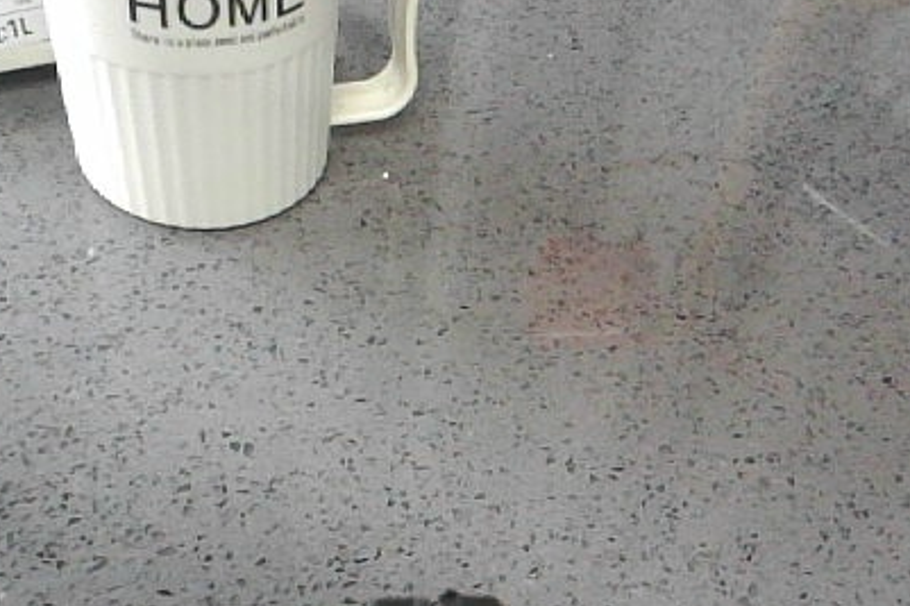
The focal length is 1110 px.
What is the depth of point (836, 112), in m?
0.41
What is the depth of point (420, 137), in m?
0.37
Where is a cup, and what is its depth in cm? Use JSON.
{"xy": [207, 51], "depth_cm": 28.3}
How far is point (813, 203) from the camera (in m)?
0.37
